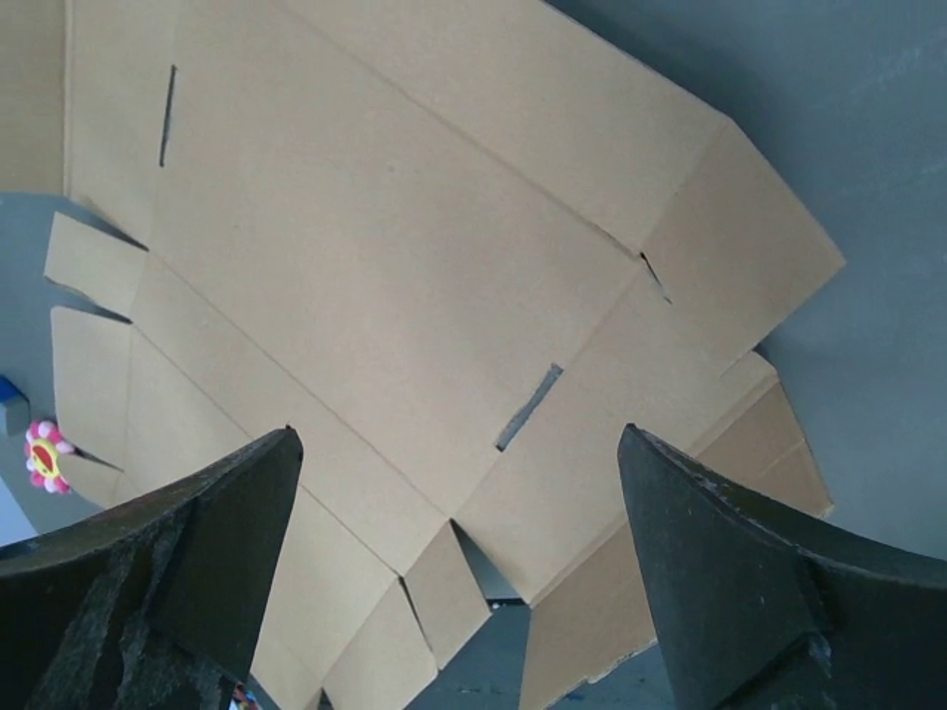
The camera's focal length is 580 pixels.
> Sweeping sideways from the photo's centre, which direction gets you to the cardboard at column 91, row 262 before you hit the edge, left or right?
left
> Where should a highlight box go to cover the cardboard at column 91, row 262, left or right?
left
